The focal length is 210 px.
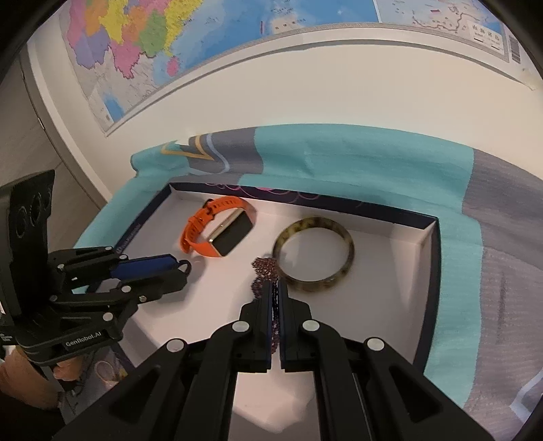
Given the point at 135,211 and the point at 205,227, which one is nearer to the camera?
the point at 205,227

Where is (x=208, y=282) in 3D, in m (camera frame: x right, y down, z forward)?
(-0.054, 0.040, 0.166)

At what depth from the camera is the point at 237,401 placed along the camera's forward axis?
0.100 meters

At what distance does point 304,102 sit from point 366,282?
19.1cm

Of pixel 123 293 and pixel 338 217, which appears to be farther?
pixel 338 217

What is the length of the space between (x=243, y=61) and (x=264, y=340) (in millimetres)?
264

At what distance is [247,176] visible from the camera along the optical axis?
0.280 metres

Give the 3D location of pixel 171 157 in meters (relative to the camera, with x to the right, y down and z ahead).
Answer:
(-0.200, -0.152, 0.357)

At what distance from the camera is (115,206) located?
1.187 feet

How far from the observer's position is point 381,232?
0.465 feet

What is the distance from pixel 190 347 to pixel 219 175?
0.927 ft

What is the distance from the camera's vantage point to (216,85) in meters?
0.217

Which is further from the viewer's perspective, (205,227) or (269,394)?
(205,227)

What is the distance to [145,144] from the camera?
407 mm

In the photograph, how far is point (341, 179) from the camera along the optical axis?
0.713ft

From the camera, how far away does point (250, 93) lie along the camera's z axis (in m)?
0.212

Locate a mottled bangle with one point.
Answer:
[313, 259]

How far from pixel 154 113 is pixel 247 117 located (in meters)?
0.223
